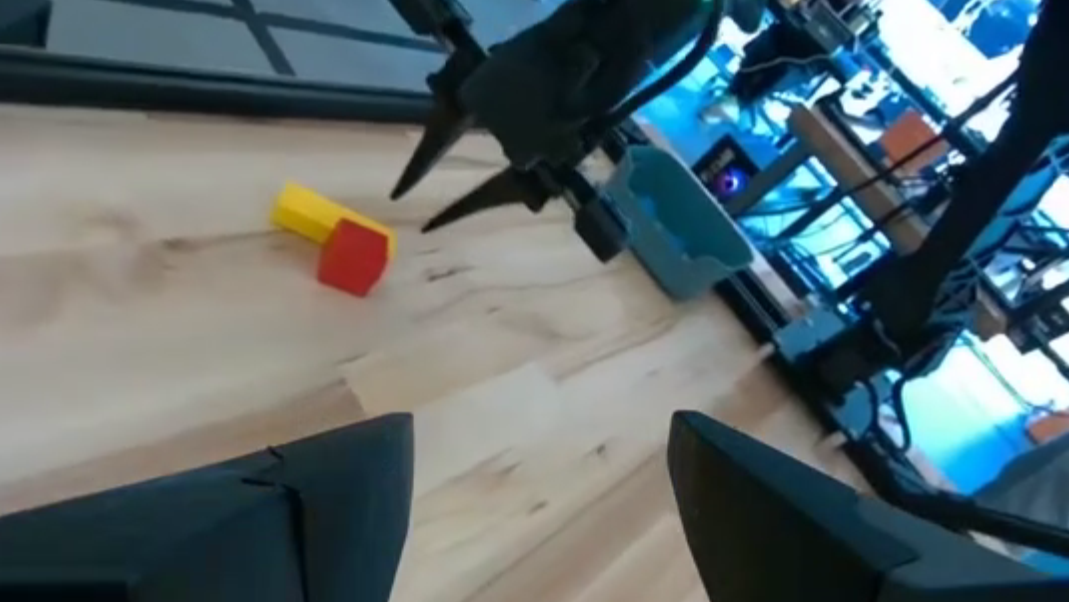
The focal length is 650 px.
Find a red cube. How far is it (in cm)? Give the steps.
Pixel: (354, 251)
Edges: (324, 246), (385, 271)
Size in pixels = √((385 − 324)² + (271 − 246)²) = 66 px
Real size ≈ 3.7 cm
Distance from the camera = focal length × real size / size in pixels = 650 × 3.7 / 66 = 36.4 cm
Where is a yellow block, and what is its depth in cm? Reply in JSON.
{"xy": [306, 213], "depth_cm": 38.0}
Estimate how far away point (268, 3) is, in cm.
214.2
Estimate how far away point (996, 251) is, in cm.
54.6
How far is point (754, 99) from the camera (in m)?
3.963
